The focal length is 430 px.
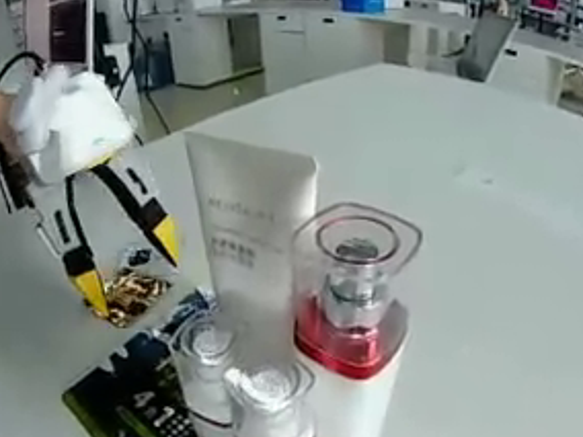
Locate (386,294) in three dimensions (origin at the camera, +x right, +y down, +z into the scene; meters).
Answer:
(0.033, 0.025, 0.144)

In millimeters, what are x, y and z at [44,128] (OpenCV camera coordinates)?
(-151, -63, 236)

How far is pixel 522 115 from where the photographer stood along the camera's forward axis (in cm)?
79.5

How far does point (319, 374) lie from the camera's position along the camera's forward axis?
15.1 cm

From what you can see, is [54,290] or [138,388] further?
[54,290]

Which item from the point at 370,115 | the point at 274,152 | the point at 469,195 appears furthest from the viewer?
the point at 370,115

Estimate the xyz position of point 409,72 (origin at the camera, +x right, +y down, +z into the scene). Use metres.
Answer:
(0.307, -0.387, 1.059)

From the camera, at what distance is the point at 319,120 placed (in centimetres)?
72.6

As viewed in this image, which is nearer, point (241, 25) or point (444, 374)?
point (444, 374)

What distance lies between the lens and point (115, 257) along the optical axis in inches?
16.33

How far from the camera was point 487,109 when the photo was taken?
81.3 centimetres

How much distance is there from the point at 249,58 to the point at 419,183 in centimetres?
363.9

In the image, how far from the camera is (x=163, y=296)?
36.1cm

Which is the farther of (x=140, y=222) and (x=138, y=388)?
(x=140, y=222)

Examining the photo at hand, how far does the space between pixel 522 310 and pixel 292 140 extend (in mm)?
423

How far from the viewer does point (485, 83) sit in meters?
1.720

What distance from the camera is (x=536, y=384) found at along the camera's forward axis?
264mm

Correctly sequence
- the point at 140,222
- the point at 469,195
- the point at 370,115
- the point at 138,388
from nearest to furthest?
the point at 138,388, the point at 140,222, the point at 469,195, the point at 370,115

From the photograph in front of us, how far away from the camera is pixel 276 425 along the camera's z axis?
143 mm

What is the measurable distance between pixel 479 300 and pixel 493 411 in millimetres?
113

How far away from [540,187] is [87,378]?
57.8 cm

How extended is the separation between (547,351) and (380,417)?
0.196 m

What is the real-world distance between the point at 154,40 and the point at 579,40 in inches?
165.32
